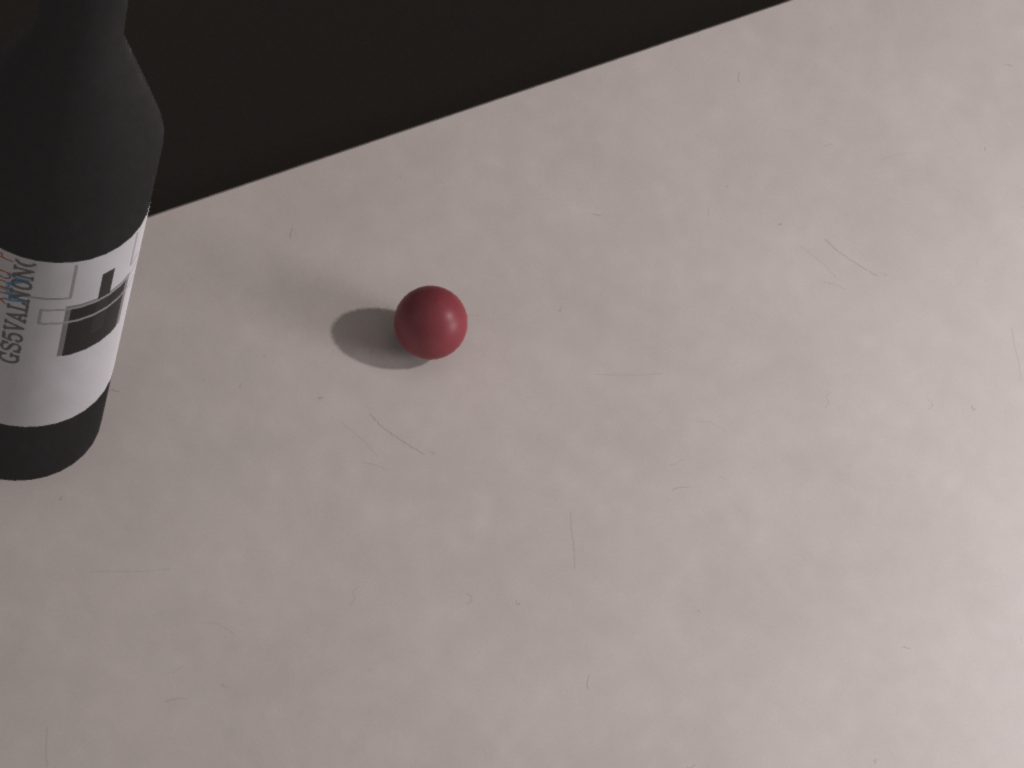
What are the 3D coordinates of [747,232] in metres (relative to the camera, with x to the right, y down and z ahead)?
(0.109, -0.070, 1.484)

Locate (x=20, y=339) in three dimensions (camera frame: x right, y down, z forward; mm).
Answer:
(-190, -17, 1237)

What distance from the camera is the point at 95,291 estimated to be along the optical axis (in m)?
1.22

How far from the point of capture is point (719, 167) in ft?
4.93

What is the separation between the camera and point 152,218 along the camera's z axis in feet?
4.63

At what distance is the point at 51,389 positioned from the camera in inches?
49.89

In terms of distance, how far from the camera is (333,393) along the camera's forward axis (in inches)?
54.27

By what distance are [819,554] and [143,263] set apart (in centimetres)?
32.0

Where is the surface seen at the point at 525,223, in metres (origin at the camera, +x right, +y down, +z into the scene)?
(0.006, -0.073, 1.457)

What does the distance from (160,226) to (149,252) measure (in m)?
0.02

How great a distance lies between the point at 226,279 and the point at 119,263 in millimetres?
182

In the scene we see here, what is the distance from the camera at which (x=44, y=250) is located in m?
1.19

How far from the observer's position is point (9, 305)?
1.22m

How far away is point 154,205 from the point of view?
6.613 feet

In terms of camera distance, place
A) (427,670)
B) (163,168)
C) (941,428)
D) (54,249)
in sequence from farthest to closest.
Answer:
(163,168) > (941,428) > (427,670) > (54,249)

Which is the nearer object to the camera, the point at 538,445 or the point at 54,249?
the point at 54,249

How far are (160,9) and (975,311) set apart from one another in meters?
0.58

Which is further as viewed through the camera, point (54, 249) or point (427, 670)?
point (427, 670)

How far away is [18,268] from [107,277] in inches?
1.44

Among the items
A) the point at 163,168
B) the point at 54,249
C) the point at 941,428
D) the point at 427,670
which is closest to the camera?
the point at 54,249

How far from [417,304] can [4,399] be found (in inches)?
7.79

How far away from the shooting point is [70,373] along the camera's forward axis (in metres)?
1.26
